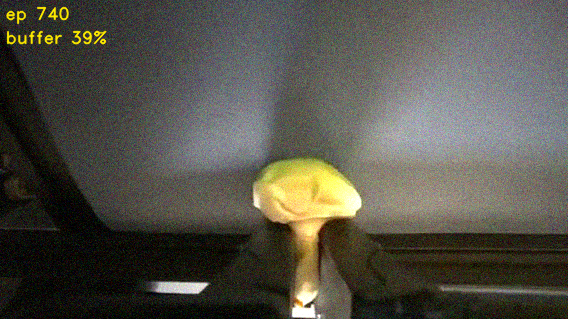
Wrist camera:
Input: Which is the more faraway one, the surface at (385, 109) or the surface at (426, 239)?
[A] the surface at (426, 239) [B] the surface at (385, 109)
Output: A
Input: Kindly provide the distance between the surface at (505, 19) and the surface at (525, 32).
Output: 0.2 inches
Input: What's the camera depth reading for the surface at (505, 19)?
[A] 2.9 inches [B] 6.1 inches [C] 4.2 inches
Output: A
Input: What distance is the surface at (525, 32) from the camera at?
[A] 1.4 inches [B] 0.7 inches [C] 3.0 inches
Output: C
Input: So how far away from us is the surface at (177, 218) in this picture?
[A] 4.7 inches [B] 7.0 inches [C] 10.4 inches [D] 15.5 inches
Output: A
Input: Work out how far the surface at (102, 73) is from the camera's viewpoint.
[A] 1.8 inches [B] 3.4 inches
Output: B
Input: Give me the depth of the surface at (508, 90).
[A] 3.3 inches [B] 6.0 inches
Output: A
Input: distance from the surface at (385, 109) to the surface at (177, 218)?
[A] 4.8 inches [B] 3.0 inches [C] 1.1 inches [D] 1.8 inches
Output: B
